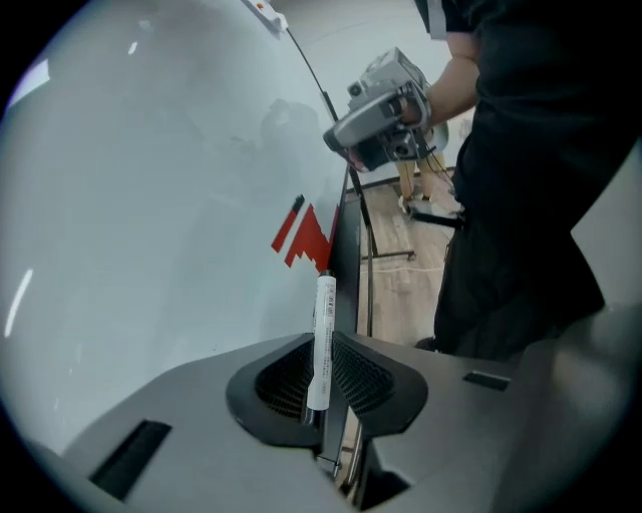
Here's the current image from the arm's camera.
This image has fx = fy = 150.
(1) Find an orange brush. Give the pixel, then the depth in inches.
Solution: I don't see the orange brush anywhere in the frame.
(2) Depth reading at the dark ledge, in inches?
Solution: Maybe 9.7 inches.
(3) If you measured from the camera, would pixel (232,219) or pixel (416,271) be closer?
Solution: Pixel (232,219), by the look of it.
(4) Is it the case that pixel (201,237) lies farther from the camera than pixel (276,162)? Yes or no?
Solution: no
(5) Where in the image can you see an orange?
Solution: I don't see an orange.
